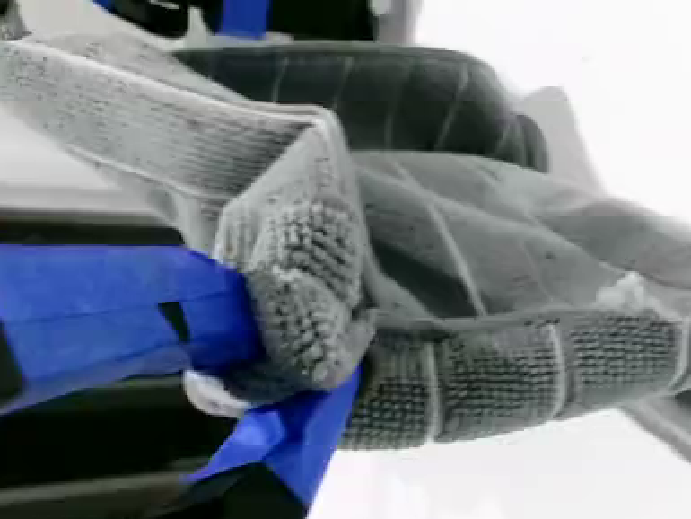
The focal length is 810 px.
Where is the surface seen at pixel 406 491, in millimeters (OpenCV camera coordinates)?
(40, 151, 525)

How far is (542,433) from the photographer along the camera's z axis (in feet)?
1.224

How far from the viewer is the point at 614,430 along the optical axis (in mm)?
321

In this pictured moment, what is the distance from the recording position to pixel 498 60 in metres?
0.384

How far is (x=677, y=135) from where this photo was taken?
0.894ft

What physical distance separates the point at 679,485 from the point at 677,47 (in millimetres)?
155

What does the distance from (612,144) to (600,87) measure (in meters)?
0.024

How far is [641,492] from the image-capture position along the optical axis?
305 millimetres

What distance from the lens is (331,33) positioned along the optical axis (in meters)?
0.513

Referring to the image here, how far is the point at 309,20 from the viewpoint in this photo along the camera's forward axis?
0.505m

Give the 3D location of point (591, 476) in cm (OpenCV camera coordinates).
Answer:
(10.4, 9.2, 33.6)

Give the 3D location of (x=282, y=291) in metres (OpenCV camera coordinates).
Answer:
(-0.009, 0.005, 0.118)

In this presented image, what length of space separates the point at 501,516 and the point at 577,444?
84mm

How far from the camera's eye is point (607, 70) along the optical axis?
30.6 cm

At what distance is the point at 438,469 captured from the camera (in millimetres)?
479

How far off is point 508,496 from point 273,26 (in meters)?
0.306
